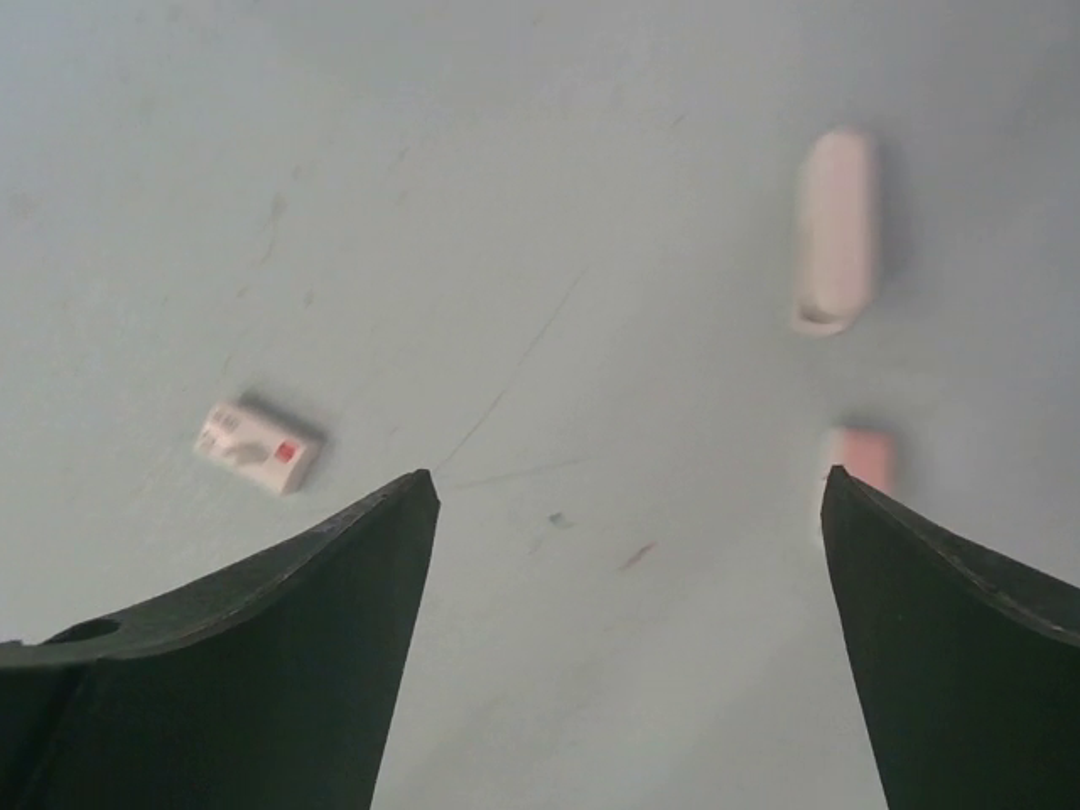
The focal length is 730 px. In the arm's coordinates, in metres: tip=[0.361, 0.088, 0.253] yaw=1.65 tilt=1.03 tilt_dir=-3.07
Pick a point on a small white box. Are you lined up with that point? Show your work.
Small white box: pixel (247, 442)
Going straight down, the gripper lands at: (621, 497)
Gap right in the image ≈ -0.201 m
Gap up in the image ≈ 0.028 m
Image right, in the arm's axes = (cos(yaw), sin(yaw)) = (cos(1.65), sin(1.65)) = (-0.079, 0.997)
Image up, in the arm's axes = (-sin(yaw), cos(yaw)) = (-0.997, -0.079)
Move = gap right × image right + gap up × image up = -0.201 × (-0.079, 0.997) + 0.028 × (-0.997, -0.079) = (-0.012, -0.203) m
Goal = tip + move = (0.361, 0.088) + (-0.012, -0.203) = (0.349, -0.115) m
Distance to move = √((-0.012)² + (-0.203)²) = 0.203 m
Lined up (within 0.02 m)? 0.203 ≥ 0.02, so no
